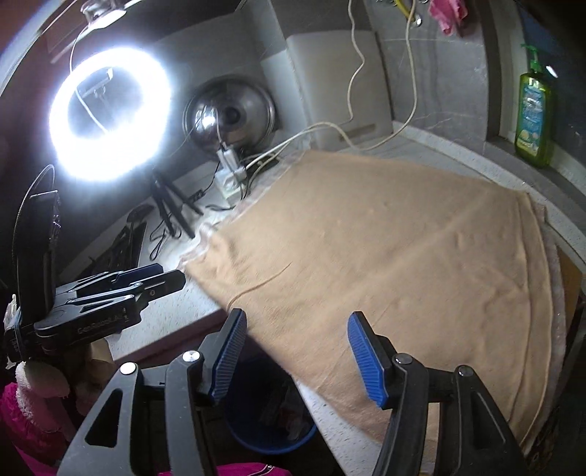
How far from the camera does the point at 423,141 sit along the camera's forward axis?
0.517 m

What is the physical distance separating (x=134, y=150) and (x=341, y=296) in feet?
1.513

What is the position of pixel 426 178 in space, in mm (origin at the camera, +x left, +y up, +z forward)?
(-277, 159, 397)

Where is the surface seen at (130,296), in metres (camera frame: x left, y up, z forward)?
(0.114, -0.030, 0.125)

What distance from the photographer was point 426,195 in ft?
1.196

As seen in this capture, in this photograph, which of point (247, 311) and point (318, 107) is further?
point (318, 107)

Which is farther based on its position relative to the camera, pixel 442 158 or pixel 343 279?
pixel 442 158

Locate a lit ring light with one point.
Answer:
(110, 114)

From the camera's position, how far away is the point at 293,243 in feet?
1.206

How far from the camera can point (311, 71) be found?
42.1cm

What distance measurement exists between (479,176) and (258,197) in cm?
54.5

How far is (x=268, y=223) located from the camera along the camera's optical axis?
41.8cm

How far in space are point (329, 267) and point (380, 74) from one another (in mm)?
605

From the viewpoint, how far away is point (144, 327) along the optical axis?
0.339 m

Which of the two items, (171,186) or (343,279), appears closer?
(343,279)

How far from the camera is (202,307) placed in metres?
0.340

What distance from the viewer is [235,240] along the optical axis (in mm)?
399

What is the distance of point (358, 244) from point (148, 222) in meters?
0.652
